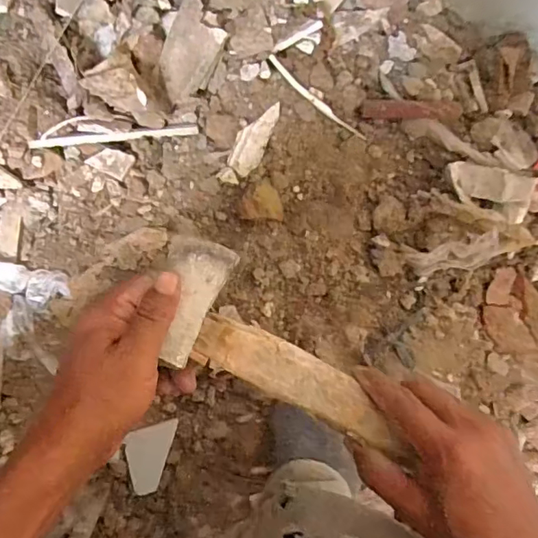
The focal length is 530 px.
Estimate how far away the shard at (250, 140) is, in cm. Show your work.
Endpoints: (274, 103), (242, 178)
Real span ≈ 8.3 cm
Apparent span = √((274 - 242)² + (178 - 103)²) = 82 px
Depth = focal length · real span / apparent span = 530 · 8.3 / 82 = 53.6 cm
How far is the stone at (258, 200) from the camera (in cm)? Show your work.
Endpoints: (238, 206), (283, 206)
Real span ≈ 4.6 cm
Apparent span = 283 - 238 = 45 px
Depth = focal length · real span / apparent span = 530 · 4.6 / 45 = 54.2 cm
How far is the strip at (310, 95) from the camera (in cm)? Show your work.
Endpoints: (268, 55), (362, 140)
Real span ≈ 13.6 cm
Apparent span = √((362 - 268)² + (140 - 55)²) = 127 px
Depth = focal length · real span / apparent span = 530 · 13.6 / 127 = 56.8 cm
